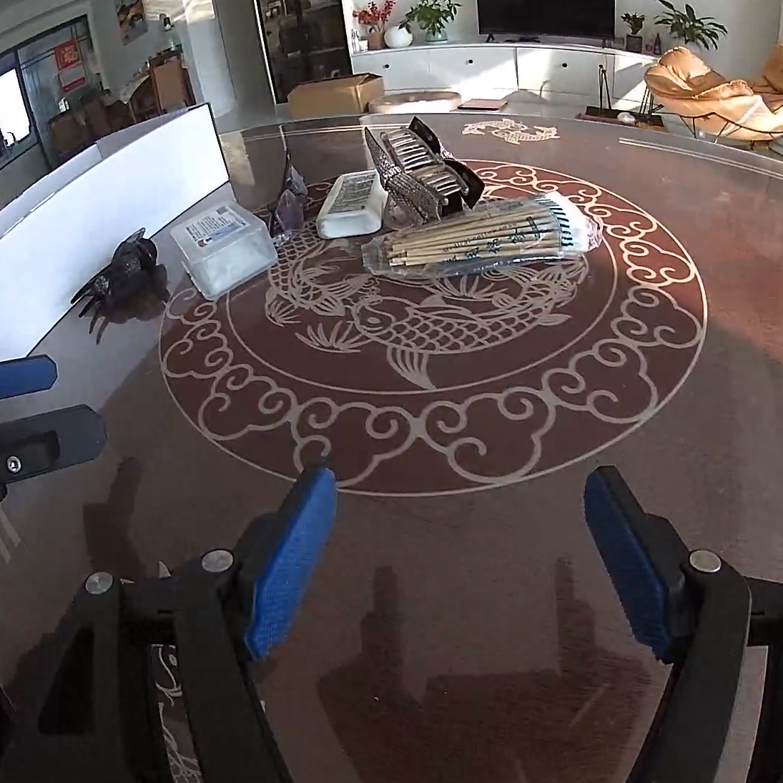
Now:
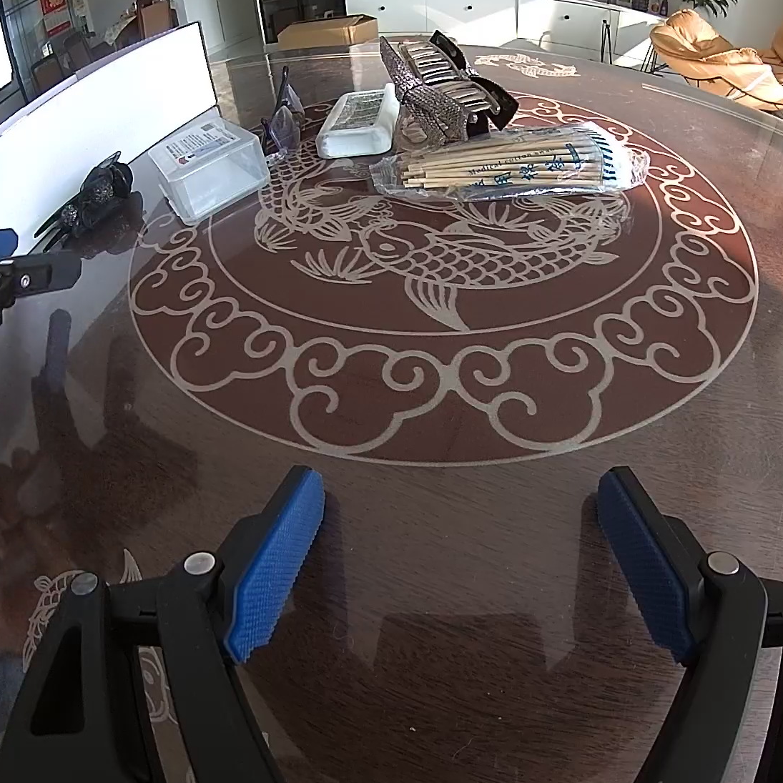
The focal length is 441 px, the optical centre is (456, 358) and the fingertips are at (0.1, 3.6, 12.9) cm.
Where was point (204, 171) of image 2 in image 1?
[220, 254]
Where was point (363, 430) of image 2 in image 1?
[349, 468]
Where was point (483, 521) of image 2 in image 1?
[438, 537]
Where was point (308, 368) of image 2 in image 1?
[308, 422]
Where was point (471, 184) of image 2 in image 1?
[445, 260]
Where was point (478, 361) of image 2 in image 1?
[442, 413]
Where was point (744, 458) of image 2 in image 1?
[672, 486]
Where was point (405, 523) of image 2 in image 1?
[378, 538]
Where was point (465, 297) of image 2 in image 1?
[434, 362]
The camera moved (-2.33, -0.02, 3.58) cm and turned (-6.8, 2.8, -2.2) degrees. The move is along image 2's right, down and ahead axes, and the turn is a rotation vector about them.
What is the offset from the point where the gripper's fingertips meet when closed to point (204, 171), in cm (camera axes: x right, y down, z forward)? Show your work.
Match in image 1: (220, 254)
Lens distortion: too large to triangulate
Depth: about 19.3 cm
Right of the camera: about -13.6 cm
Down from the camera: about -10.0 cm
From the fingertips = (right, down, depth) - fingertips = (-13.6, -10.0, 19.3) - (0.1, 3.6, 12.9) = (-13.7, -13.6, 6.4) cm
Between the fingers? no
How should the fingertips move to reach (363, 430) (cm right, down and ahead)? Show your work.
Match in image 1: (349, 468)
Lens distortion: too large to triangulate
Depth: about 13.4 cm
Right of the camera = (x - centre x) * depth / focal length = (363 - 456) * 13.4 / 441 = -2.8 cm
Down from the camera = (y - centre y) * depth / focal length = (430 - 358) * 13.4 / 441 = 2.2 cm
From the fingertips = (right, down, depth) - fingertips = (-2.8, 2.2, 13.4) - (0.1, 3.6, 12.9) = (-2.9, -1.4, 0.5) cm
Between the fingers? maybe
